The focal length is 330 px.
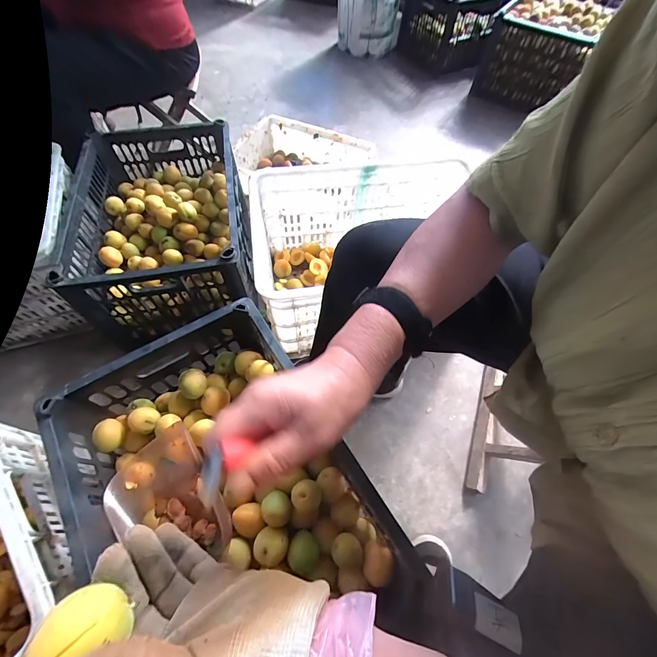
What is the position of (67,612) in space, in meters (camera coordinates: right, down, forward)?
(-0.122, 0.133, 0.154)

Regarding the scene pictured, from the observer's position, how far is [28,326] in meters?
0.77

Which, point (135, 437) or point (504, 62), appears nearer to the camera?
point (135, 437)

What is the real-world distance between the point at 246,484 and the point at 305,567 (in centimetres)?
33.9

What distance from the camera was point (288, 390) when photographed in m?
0.21

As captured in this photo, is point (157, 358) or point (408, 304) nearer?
point (408, 304)

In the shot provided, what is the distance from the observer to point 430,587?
1.221 ft

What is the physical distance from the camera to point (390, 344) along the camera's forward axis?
249mm

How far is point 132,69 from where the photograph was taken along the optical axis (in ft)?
2.75

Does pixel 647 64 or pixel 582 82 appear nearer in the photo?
pixel 647 64

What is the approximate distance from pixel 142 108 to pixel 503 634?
4.454 feet

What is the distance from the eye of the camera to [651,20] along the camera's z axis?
159mm

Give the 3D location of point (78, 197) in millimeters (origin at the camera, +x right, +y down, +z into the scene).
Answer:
(-541, -285, 711)

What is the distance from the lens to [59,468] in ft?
1.43

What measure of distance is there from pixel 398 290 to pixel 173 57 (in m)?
0.99

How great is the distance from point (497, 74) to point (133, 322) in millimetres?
1710

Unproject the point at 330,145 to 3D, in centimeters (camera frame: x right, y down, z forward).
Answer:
(0.6, -61.3, 109.7)

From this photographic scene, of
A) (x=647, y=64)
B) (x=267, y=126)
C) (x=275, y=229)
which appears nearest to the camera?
(x=647, y=64)

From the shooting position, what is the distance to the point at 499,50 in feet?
4.38

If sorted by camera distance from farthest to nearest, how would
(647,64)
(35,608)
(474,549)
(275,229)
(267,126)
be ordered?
(267,126), (275,229), (474,549), (35,608), (647,64)

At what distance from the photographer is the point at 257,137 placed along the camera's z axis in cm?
110.1

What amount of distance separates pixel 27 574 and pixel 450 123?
5.619ft

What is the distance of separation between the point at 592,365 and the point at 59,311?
96.1cm
